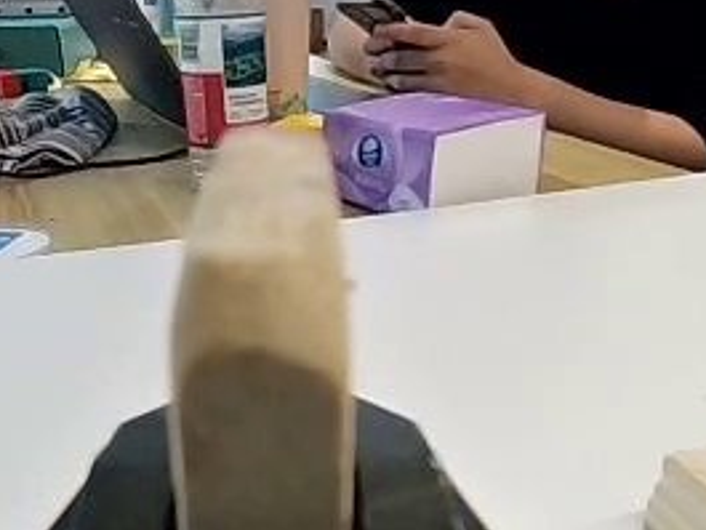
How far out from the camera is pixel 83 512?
64 millimetres

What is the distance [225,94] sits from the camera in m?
0.575

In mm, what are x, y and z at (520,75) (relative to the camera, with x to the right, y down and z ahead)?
(142, -162, 745)

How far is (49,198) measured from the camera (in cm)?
50.3

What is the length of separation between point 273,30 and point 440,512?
0.575 metres

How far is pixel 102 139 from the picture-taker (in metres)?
0.633

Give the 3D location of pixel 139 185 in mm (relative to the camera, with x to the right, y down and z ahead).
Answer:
(-142, -53, 531)

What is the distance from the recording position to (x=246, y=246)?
0.056 metres

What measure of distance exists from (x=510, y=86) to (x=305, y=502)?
0.715 meters

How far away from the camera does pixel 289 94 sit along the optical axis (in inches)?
24.41

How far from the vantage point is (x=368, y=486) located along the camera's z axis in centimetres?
6.9

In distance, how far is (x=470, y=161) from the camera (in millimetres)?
480

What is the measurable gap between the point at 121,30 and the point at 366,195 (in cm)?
37.1
